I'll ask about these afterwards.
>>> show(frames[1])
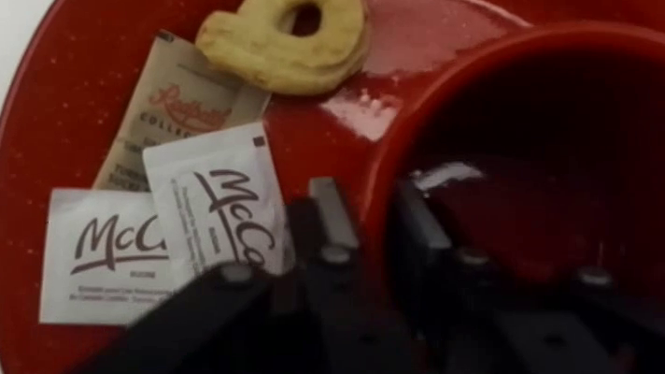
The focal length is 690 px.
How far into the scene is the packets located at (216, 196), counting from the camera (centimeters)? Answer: 21.5
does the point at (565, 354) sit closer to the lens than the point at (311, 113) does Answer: yes
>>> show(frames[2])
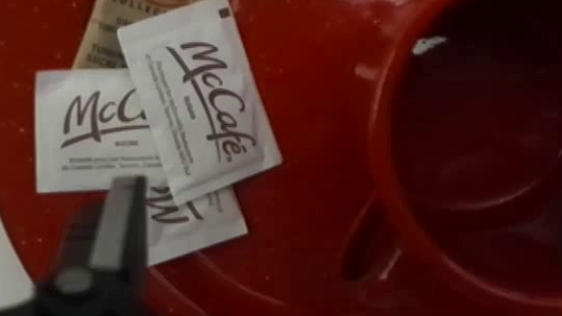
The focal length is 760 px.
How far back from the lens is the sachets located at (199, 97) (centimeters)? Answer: 26.0
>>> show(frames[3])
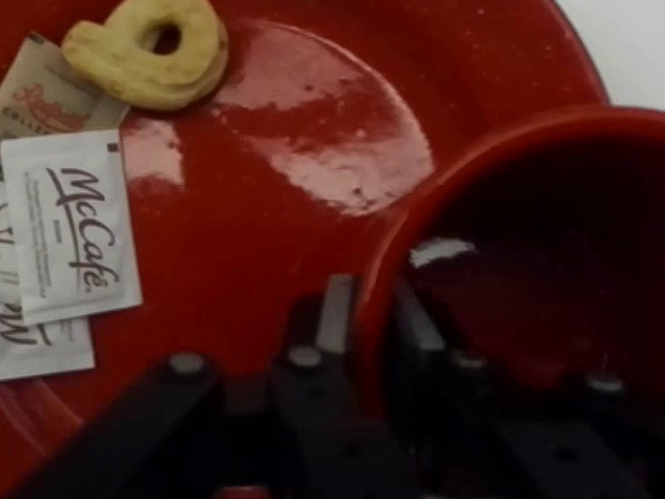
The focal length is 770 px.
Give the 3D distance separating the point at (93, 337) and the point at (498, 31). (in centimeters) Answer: 17.2
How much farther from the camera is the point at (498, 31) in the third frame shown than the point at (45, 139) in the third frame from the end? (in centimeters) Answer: 5.3
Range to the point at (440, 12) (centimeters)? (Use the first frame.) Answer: 23.2
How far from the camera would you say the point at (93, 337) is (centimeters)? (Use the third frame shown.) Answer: 26.5
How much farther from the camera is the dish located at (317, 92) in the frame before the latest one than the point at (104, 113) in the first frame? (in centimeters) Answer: 5.9
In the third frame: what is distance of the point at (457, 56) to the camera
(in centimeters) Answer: 26.5
